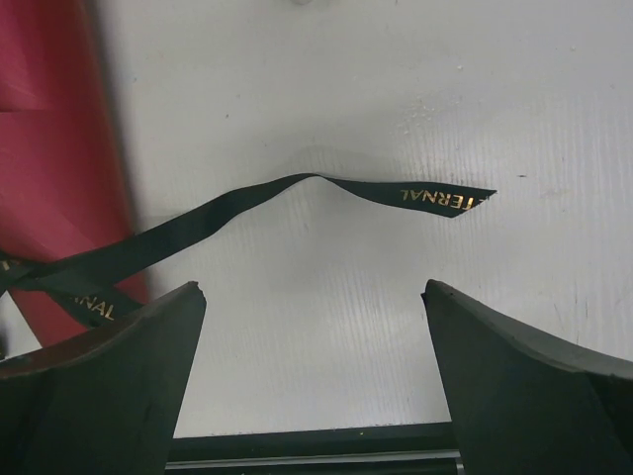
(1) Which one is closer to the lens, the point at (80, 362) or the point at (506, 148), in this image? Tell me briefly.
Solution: The point at (80, 362) is the nearer one.
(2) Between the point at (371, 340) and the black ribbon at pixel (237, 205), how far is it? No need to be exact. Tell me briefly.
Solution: About 6 inches, straight-line.
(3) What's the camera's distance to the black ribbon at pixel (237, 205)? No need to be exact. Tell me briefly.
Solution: Around 11 inches.
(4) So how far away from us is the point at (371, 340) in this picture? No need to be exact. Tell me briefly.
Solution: Depth: 12 inches.
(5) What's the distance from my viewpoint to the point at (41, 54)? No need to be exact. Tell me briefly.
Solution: The point at (41, 54) sits about 9 inches away.
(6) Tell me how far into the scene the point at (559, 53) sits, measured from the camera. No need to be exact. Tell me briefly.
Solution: I'd estimate 10 inches.
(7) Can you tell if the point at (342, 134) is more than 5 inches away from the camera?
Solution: yep
